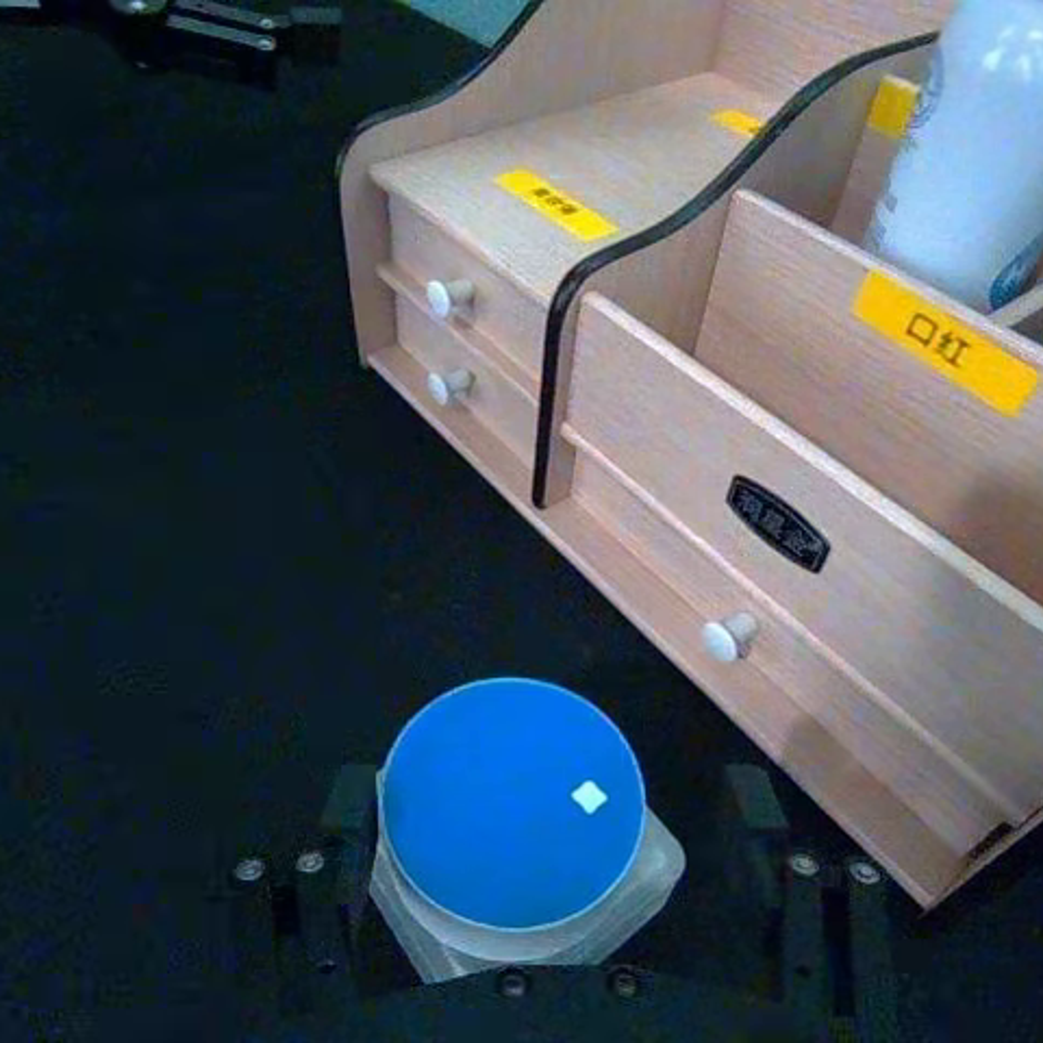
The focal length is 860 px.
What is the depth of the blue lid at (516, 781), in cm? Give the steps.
True size ≈ 5.1 cm
Edge pixels: (496, 926), (531, 680)
Size in pixels = √((531 − 496)² + (926 − 680)²) = 248 px
Depth = focal length × true size / size in pixels = 860 × 5.1 / 248 = 17.7 cm
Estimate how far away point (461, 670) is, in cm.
25.6
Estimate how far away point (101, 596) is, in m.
0.268
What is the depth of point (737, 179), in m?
0.244
